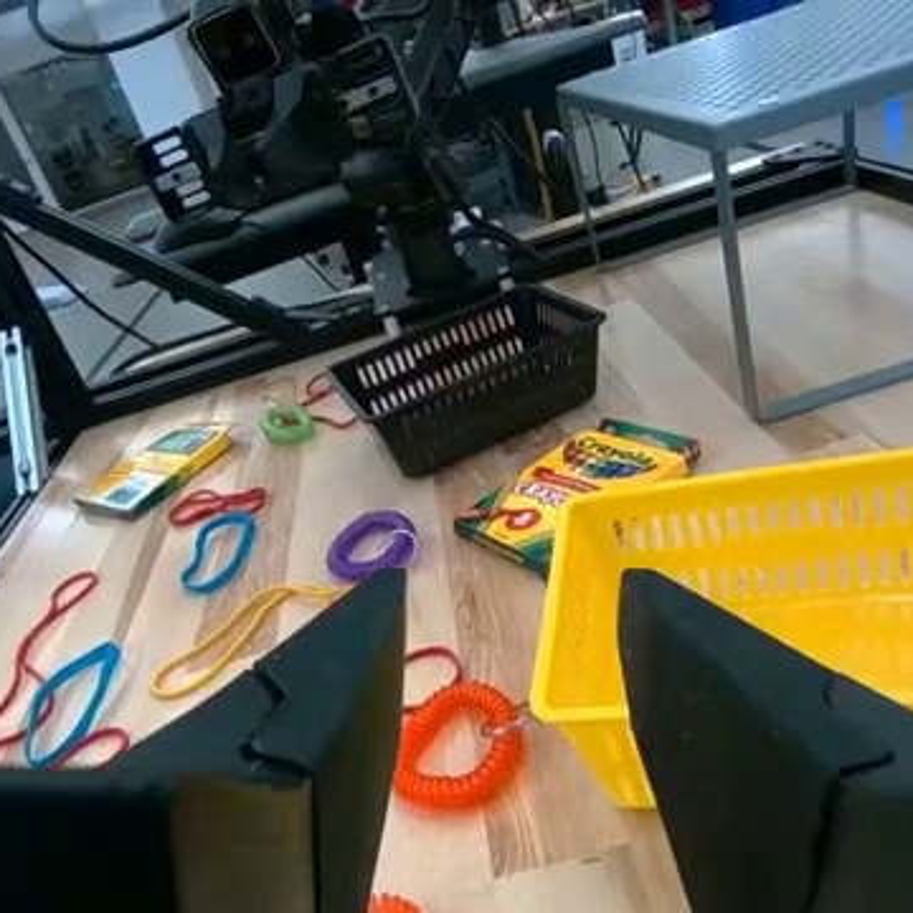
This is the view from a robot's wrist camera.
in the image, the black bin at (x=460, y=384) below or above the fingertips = above
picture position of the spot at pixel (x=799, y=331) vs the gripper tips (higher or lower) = higher
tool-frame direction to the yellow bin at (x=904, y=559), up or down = down
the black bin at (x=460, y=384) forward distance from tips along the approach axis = 14 inches
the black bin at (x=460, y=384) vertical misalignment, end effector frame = down 3 inches
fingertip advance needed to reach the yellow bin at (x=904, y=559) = 7 inches
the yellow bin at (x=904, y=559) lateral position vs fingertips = right 6 inches
